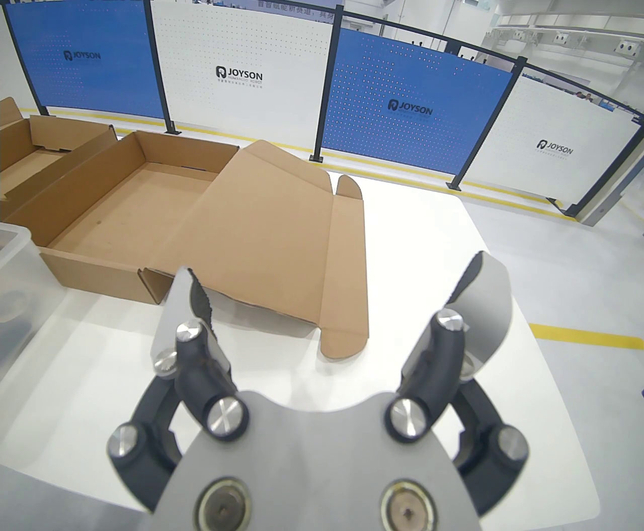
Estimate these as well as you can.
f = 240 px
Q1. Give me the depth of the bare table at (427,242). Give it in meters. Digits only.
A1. 0.46

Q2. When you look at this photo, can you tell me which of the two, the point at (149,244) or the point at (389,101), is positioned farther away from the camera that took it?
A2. point at (389,101)

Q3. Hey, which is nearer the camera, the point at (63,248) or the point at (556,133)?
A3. point at (63,248)

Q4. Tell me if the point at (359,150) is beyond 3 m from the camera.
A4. No.

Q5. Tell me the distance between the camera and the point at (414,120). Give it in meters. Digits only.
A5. 2.13

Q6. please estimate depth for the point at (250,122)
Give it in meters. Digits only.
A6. 2.30

